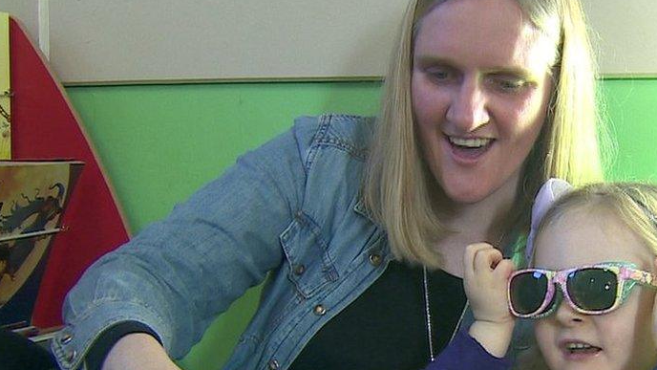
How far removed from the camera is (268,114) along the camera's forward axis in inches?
47.7

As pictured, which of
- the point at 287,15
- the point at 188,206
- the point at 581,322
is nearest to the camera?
the point at 581,322

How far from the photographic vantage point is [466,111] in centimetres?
87

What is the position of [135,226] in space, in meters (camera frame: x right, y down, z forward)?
(-0.30, 0.06, 1.29)

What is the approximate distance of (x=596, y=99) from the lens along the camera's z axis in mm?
1036

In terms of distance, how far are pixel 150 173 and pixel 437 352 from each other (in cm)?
57

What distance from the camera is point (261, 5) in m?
1.19

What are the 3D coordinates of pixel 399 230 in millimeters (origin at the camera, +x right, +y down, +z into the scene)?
(81, 52, 936)

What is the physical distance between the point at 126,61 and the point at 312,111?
312mm

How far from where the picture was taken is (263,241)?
0.97 m

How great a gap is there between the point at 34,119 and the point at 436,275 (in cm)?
70

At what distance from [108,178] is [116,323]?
557 mm

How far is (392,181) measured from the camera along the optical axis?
0.95 m

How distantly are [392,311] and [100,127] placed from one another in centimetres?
61

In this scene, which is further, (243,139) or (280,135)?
(243,139)

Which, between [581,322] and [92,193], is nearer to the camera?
[581,322]

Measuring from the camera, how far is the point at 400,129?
95 cm

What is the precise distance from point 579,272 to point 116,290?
1.43 ft

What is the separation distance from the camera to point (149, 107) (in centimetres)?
128

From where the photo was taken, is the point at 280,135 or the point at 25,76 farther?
the point at 25,76

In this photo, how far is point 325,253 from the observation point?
3.24 feet

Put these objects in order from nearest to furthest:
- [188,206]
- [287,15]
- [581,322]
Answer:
[581,322] → [188,206] → [287,15]

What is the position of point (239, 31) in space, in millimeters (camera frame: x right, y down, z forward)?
(-130, -224, 1206)
